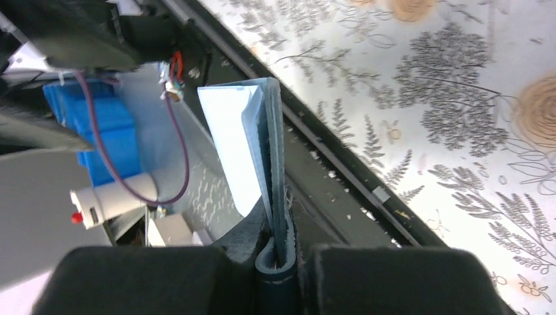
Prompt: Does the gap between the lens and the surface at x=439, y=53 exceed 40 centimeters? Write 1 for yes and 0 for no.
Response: 0

